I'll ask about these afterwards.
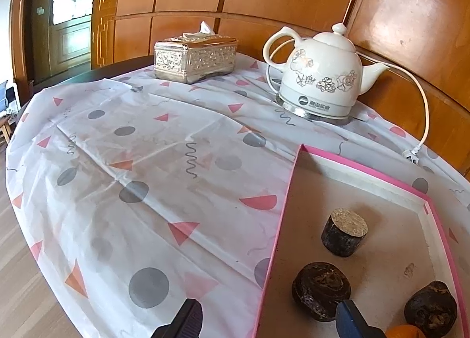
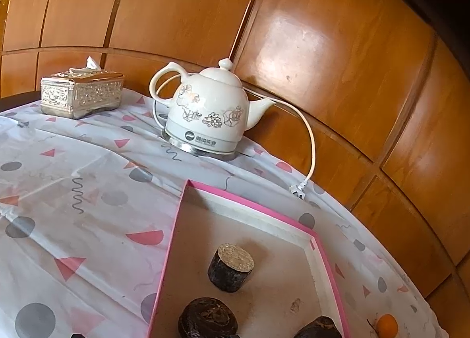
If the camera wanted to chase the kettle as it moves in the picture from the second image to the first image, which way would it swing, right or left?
right

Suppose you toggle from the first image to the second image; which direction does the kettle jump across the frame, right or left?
left

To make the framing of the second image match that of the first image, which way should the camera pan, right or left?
left

